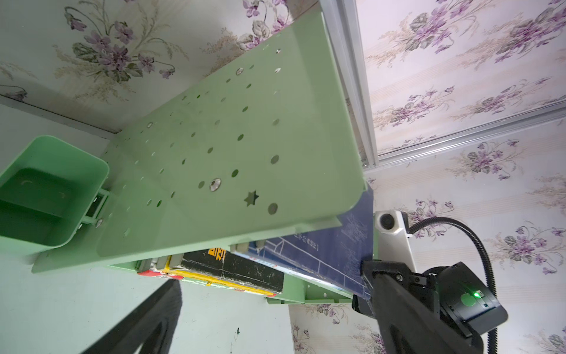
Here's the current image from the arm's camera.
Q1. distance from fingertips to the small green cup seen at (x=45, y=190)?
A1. Roughly 0.32 meters.

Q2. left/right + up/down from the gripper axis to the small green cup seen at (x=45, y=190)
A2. 0.28 meters to the left / 0.04 meters down.

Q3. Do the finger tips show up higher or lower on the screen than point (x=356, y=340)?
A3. Higher.

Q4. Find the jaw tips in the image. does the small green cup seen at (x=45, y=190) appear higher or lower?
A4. Higher.

